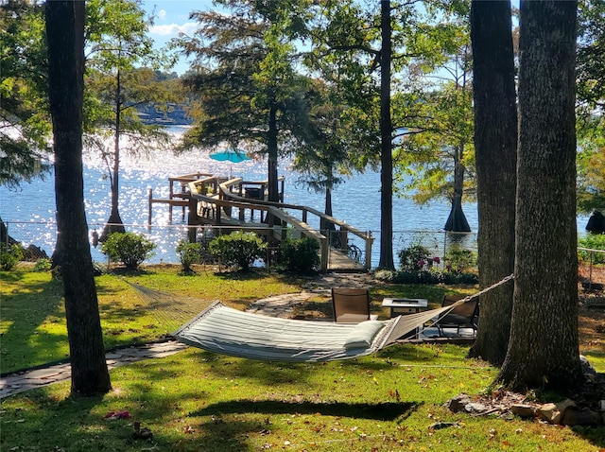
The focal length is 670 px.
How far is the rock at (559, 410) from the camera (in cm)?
541.4
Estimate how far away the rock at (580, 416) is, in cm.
531.2
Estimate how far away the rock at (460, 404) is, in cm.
598.4
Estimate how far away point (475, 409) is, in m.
5.805
